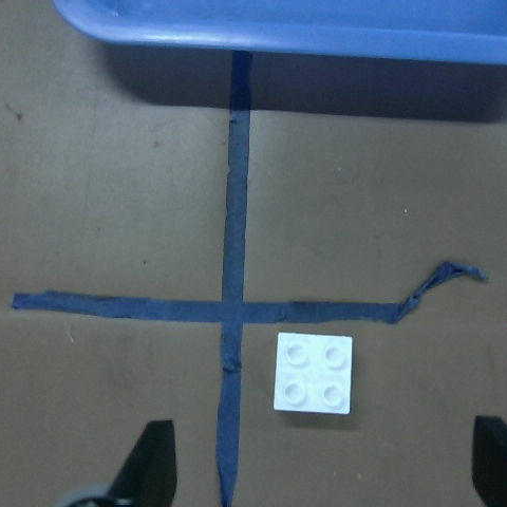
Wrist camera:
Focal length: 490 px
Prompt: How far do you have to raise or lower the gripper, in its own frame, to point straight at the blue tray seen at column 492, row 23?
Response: 169 millimetres up

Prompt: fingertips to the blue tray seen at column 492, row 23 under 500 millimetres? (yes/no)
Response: Yes

